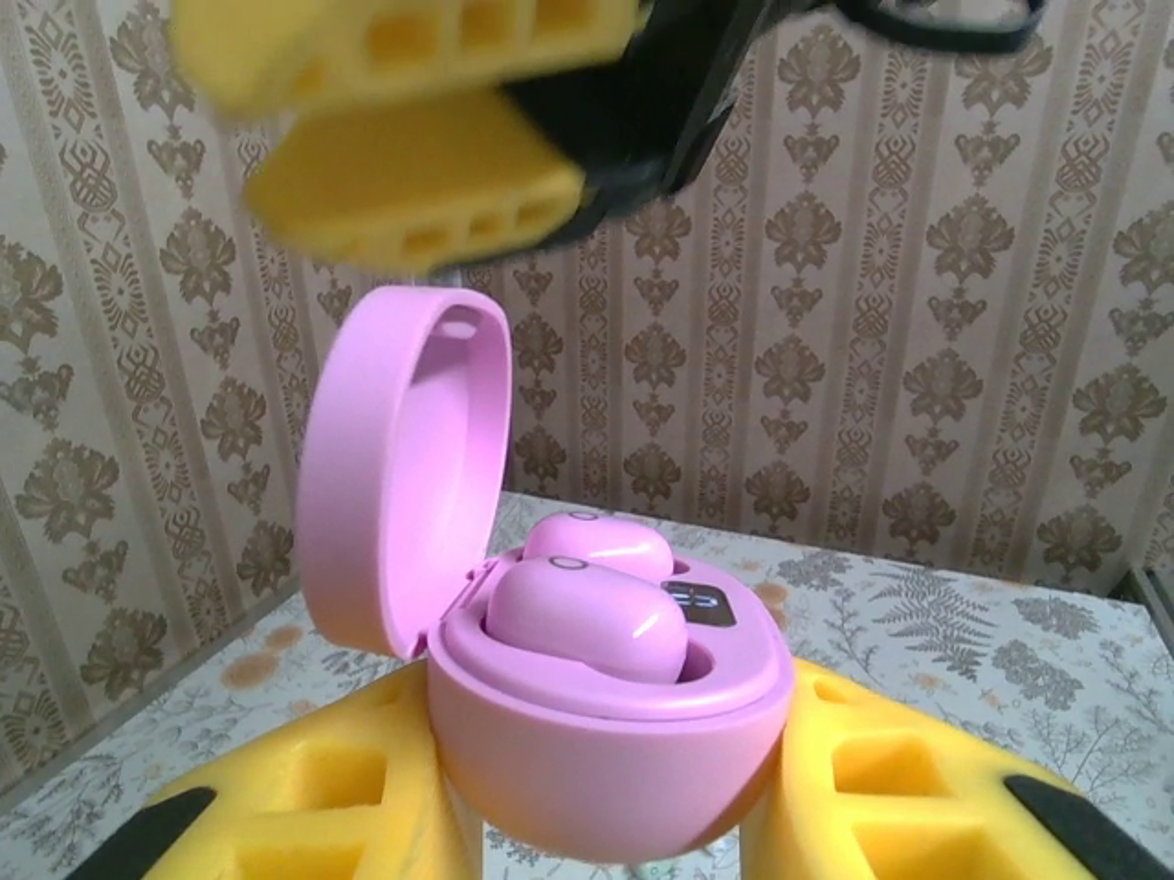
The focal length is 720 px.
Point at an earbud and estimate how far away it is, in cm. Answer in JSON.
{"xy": [560, 605], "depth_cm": 6.6}
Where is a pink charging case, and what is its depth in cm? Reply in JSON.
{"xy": [593, 765], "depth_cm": 6.0}
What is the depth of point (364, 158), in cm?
13.5
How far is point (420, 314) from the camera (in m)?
0.065
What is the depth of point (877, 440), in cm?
70.3
